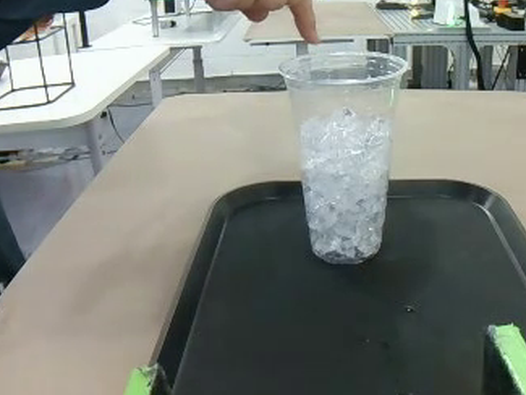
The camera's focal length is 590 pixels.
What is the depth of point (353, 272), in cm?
43.4
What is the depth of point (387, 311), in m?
0.387
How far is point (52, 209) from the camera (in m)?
2.566
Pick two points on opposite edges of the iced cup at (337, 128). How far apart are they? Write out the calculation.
Physical size ≈ 16.0 cm
Edge pixels: (322, 260), (346, 52)
Apparent size = √((346 - 322)² + (260 - 52)²) = 209 px
